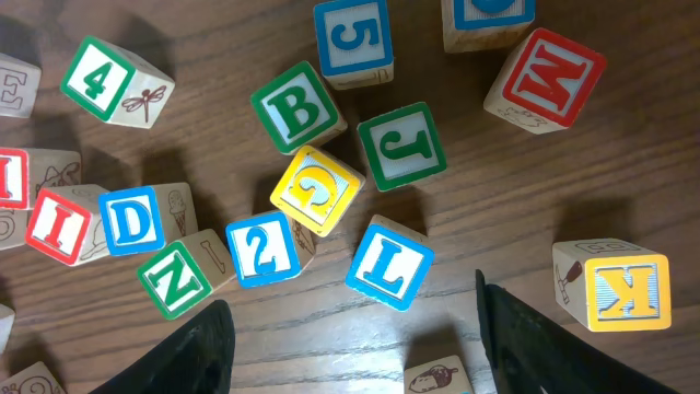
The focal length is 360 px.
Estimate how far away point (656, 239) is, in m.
0.163
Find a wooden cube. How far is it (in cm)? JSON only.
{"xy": [610, 274], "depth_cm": 13.9}
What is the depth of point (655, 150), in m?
0.160
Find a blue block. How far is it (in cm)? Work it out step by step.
Pixel: (258, 235)
Edge pixels: (253, 216), (272, 283)
Size in the image = √((272 - 253)² + (283 - 216)²) = 70 px
True size ≈ 3.1 cm
Depth = focal length × true size / size in the image = 360 × 3.1 / 70 = 15.9 cm
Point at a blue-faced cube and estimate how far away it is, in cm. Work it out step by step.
Pixel: (353, 34)
Edge pixels: (318, 48), (391, 38)
Size in the image = √((391 - 318)² + (48 - 38)²) = 74 px
True size ≈ 3.0 cm
Depth = focal length × true size / size in the image = 360 × 3.0 / 74 = 14.6 cm
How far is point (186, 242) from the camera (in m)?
0.165
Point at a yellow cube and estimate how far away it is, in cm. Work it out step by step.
Pixel: (319, 186)
Edge pixels: (297, 220), (336, 159)
Size in the image = √((336 - 297)² + (220 - 159)²) = 72 px
True size ≈ 3.1 cm
Depth = focal length × true size / size in the image = 360 × 3.1 / 72 = 15.5 cm
